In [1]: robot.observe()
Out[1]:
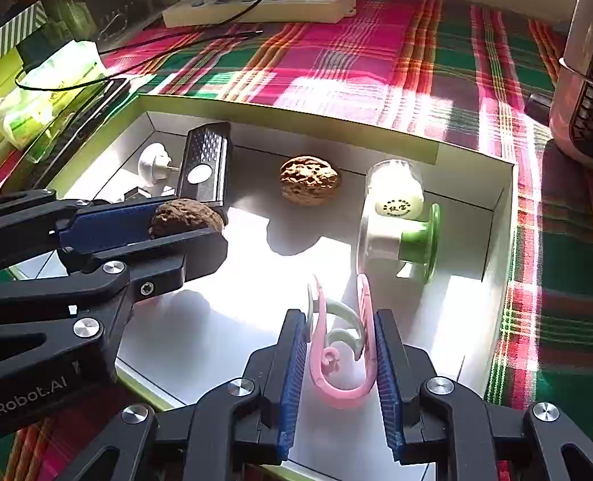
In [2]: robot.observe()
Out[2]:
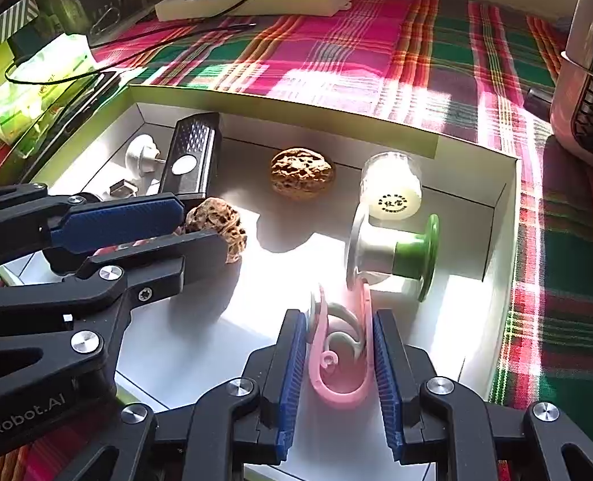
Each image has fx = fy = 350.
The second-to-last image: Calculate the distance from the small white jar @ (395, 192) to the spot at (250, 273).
76 millimeters

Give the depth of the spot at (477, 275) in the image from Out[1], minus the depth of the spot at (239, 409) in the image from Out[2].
67 millimeters

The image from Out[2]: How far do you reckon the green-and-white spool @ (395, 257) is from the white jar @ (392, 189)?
34 millimeters

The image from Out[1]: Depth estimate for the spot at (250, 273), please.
164 millimeters

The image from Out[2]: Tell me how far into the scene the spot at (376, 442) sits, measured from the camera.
108 millimeters

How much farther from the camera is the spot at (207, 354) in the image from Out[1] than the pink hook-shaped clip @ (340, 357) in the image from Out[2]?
33 millimeters

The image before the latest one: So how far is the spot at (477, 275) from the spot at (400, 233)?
48 millimeters

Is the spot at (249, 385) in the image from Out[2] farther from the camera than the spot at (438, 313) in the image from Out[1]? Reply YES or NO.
NO

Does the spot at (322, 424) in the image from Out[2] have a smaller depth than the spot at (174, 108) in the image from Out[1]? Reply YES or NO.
YES

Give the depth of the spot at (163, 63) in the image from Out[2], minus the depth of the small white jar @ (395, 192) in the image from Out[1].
146 millimeters

